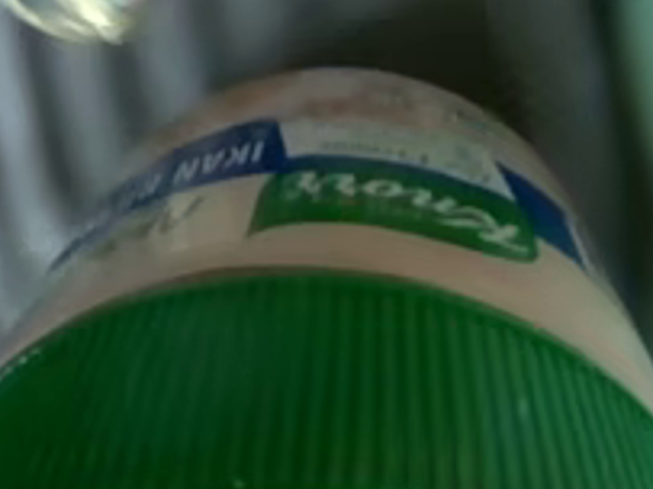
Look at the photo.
Of the spot at pixel (323, 27) and the spot at pixel (374, 477), the lower depth value goes to the spot at pixel (374, 477).
From the viewpoint of this photo, the spot at pixel (545, 217) is 96 millimetres away.
From the spot at pixel (545, 217) to the spot at pixel (374, 477) it is 47 millimetres.
In the real scene, the spot at pixel (287, 249) and the spot at pixel (390, 233) are separated by 8 millimetres, point to point.
Seen from the camera, the spot at pixel (265, 342) lies at a depth of 66 millimetres.
The spot at pixel (168, 378) appears at a camera distance of 65 millimetres.
